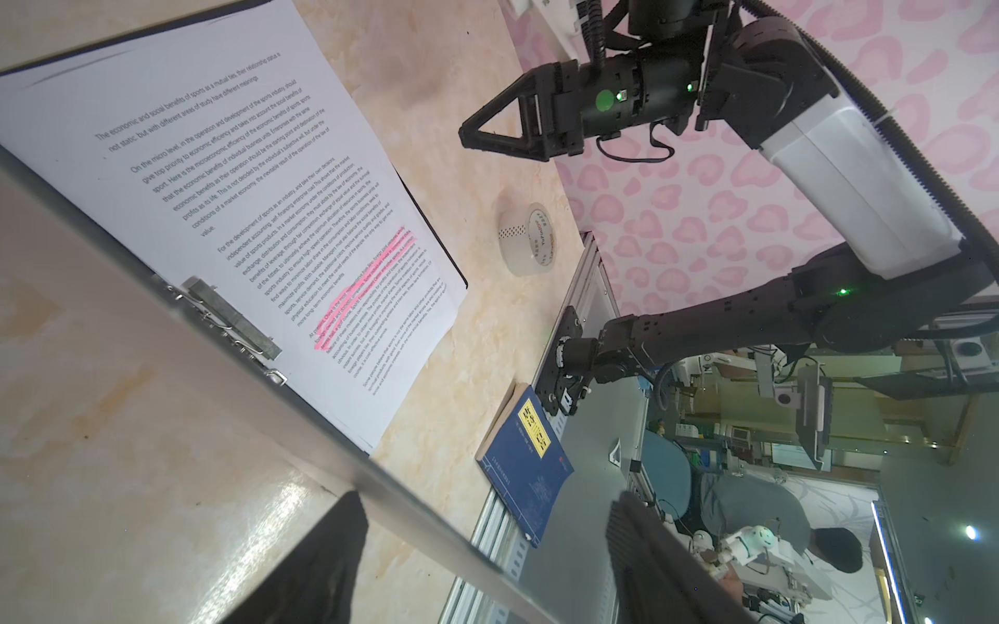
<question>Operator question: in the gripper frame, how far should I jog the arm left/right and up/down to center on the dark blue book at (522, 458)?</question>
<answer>Right by 0.053 meters, down by 0.305 meters.</answer>
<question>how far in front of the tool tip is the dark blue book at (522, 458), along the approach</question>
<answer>0.292 meters.</answer>
